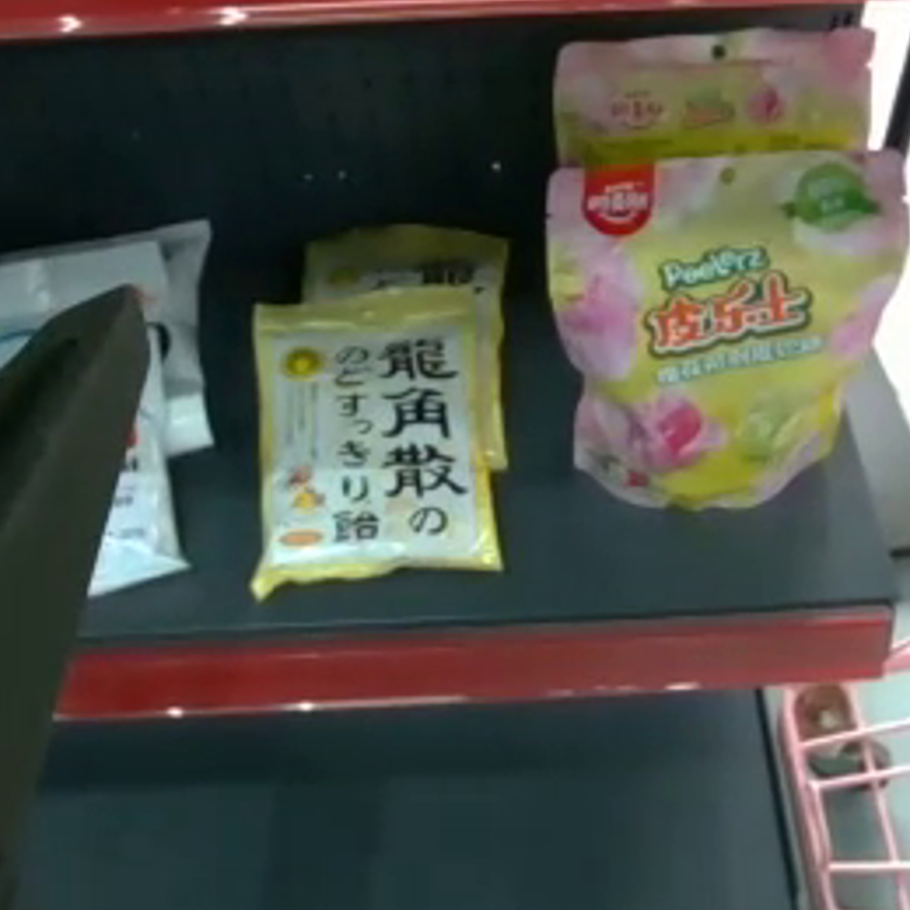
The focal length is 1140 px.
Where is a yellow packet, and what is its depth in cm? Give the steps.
Location: (369, 365)
Endpoints: (260, 450), (473, 429)
Span in the image = sqrt((473 - 260)**2 + (450 - 429)**2) = 214 px
Actual span ~ 12.1 cm
Depth = focal length * actual span / span in the image = 1140 * 12.1 / 214 = 64.5 cm
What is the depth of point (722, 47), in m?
0.598
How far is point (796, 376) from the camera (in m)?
0.592
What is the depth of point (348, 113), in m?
0.720
